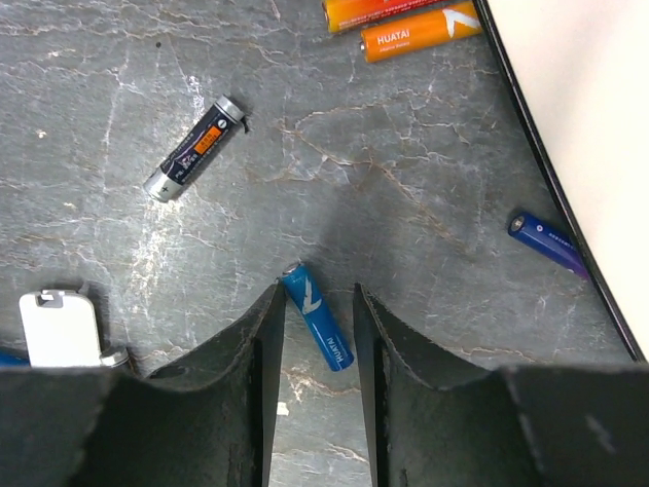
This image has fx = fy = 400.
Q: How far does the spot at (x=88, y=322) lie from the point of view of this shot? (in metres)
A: 0.147 metres
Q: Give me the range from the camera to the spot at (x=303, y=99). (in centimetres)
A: 13.9 centimetres
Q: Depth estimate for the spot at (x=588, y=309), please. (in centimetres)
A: 15.5 centimetres
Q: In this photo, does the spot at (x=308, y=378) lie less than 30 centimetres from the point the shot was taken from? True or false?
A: true
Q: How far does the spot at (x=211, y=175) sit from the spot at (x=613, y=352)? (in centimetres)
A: 17.1 centimetres
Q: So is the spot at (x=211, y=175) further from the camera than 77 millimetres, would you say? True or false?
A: true
